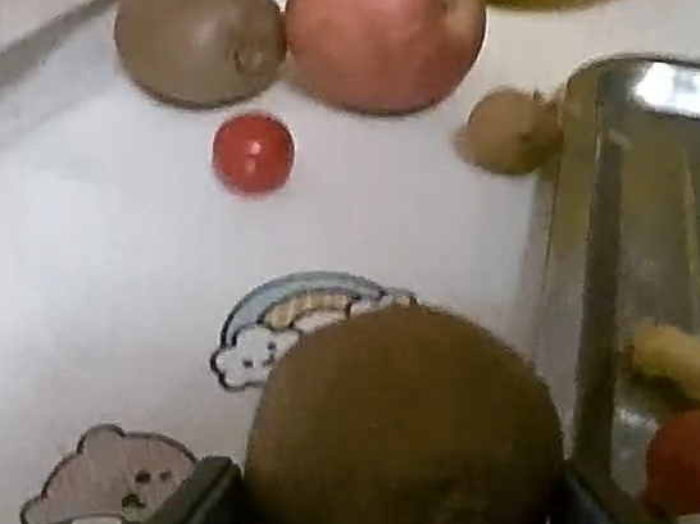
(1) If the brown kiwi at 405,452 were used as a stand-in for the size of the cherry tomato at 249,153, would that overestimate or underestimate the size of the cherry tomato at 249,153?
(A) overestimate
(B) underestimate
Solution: A
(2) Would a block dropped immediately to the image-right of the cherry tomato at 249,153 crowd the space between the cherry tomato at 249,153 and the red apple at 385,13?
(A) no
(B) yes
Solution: B
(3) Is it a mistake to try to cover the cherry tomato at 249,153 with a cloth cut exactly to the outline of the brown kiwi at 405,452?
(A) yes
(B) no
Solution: B
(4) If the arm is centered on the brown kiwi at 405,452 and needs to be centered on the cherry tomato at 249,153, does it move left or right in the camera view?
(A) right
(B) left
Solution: B
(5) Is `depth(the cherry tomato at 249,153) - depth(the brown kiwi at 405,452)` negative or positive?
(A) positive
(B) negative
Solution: A
